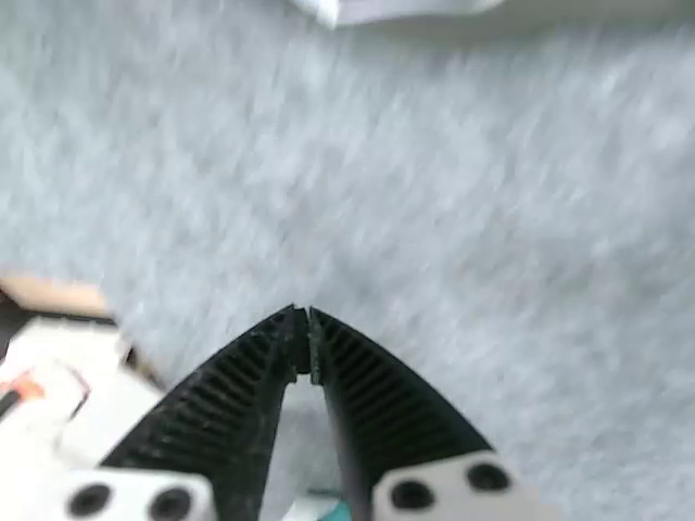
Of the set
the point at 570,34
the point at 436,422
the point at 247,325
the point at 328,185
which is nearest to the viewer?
the point at 436,422

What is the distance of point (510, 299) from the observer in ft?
0.64

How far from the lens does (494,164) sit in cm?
16.4

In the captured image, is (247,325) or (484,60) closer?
(484,60)

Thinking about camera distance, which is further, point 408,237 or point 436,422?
point 408,237

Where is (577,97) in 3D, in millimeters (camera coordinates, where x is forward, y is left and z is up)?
(148, -71, 47)

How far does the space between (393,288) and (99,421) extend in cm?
16.2

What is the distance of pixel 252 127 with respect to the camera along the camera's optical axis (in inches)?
6.75

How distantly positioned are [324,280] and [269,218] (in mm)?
34

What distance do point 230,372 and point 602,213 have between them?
13.3 cm

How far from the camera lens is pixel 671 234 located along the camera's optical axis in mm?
168

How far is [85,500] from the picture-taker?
0.07 meters

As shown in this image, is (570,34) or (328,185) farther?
(328,185)

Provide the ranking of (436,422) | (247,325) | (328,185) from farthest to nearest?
1. (247,325)
2. (328,185)
3. (436,422)

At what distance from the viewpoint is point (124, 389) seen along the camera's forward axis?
245mm

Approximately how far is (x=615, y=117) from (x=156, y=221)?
16.8 centimetres

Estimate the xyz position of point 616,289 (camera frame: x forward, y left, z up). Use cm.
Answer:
(18.4, -10.2, -1.3)

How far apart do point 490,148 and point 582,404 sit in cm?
13.2

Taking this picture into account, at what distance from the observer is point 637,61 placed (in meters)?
0.14

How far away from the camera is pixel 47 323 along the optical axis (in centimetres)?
24.3

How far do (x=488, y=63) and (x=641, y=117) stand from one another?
49mm

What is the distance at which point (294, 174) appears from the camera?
0.585 feet

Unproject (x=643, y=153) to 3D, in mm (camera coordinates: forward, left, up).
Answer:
(154, -94, 32)
